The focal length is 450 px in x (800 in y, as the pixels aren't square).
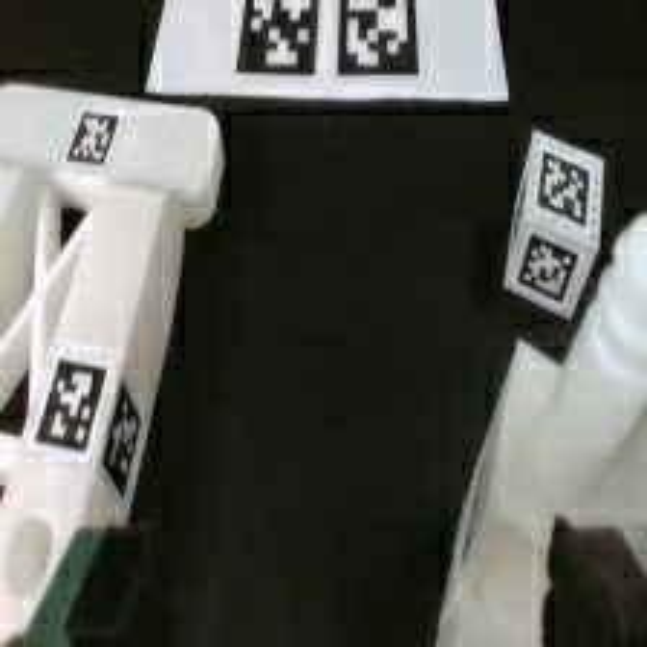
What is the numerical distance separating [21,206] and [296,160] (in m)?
0.13

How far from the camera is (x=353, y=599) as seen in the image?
17.3cm

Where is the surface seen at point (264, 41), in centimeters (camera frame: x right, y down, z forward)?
(-4.0, -9.6, 28.3)

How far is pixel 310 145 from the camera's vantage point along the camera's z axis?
0.25 metres

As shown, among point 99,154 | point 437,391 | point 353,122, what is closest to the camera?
point 437,391

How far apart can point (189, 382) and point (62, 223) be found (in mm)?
85

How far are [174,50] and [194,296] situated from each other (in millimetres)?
110

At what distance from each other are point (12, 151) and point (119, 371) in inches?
4.21

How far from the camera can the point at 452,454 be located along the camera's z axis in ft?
0.63

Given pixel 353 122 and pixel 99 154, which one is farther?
pixel 353 122

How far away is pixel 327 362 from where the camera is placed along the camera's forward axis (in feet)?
0.68

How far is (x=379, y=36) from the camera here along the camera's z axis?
0.28m

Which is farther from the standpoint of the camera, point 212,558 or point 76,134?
point 76,134

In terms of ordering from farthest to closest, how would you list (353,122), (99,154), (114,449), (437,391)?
(353,122)
(99,154)
(437,391)
(114,449)

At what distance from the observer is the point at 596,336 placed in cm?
8.8

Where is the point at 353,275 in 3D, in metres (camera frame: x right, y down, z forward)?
(0.013, -0.012, 0.223)

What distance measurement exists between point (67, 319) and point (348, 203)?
13.1 cm

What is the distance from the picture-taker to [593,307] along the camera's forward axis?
0.295 ft

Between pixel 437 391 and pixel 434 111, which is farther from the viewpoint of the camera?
pixel 434 111

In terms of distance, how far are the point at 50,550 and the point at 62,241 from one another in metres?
0.10

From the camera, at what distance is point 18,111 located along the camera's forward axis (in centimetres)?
23.4

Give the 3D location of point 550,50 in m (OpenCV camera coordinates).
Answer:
(0.132, -0.090, 0.273)

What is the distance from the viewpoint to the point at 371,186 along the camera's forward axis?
241 mm
